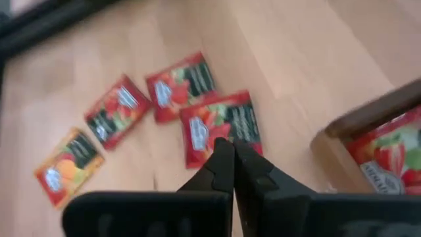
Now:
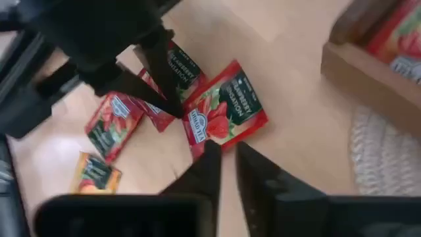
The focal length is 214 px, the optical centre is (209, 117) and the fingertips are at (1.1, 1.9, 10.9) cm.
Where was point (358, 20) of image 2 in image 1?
[351, 125]
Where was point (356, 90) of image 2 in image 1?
[332, 172]
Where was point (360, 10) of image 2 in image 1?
[354, 121]
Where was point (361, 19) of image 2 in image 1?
[353, 125]
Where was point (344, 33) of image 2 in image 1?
[337, 131]
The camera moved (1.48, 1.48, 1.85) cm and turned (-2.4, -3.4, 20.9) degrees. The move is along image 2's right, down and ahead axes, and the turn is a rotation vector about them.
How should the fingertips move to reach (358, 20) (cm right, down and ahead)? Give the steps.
Same point in image 1: (351, 125)
Lens distortion: small
Corrected for the turn = (351, 125) rotated by (2.4, 3.4, -20.9) degrees = (362, 60)
Disparity in y = 60 - 20 = 40 px
Pixels from centre = 60 - 117 = -57 px
Depth = (focal length * move down - pixels from centre * move ahead) / disparity = (214 * 1.48 - (-57) * 1.85) / 40 = (316.72 - (-105.45)) / 40 = 422.17 / 40 = 10.6 cm
Right of the camera ~ 7.5 cm
Down from the camera ~ -4.9 cm
Offset = (right, down, depth) - fingertips = (7.5, -4.9, 10.6) - (1.1, 1.9, 10.9) = (6.4, -6.8, -0.3) cm
Between the fingers? no
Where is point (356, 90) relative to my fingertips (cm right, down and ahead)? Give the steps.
Same point in image 1: (332, 172)
Lens distortion: small
Corrected for the turn = (332, 172) rotated by (2.4, 3.4, -20.9) degrees = (359, 113)
Disparity in y = 113 - 90 = 23 px
Pixels from centre = 113 - 117 = -4 px
Depth = (focal length * move down - pixels from centre * move ahead) / disparity = (214 * 1.48 - (-4) * 1.85) / 23 = (316.72 - (-7.4)) / 23 = 324.12 / 23 = 14.1 cm
Right of the camera = (x - centre x) * depth / focal length = (356 - 209) * 14.1 / 214 = 9.7 cm
Down from the camera = (y - centre y) * depth / focal length = (90 - 117) * 14.1 / 214 = -1.8 cm
Offset = (right, down, depth) - fingertips = (9.7, -1.8, 14.1) - (1.1, 1.9, 10.9) = (8.6, -3.7, 3.2) cm
Between the fingers? no
